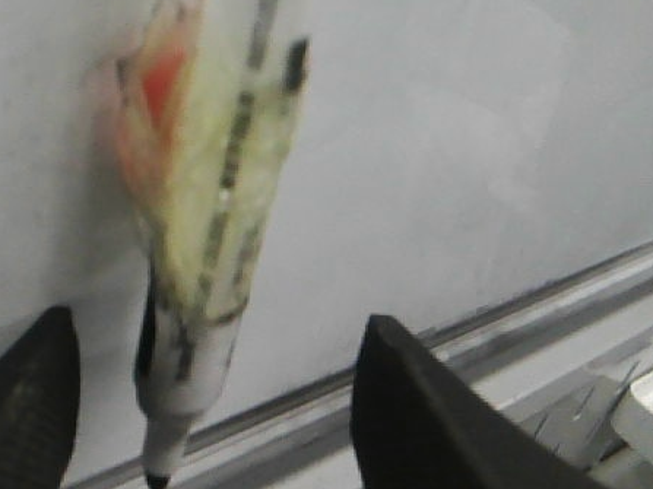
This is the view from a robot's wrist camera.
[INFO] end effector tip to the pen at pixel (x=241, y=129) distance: 1.8 inches.
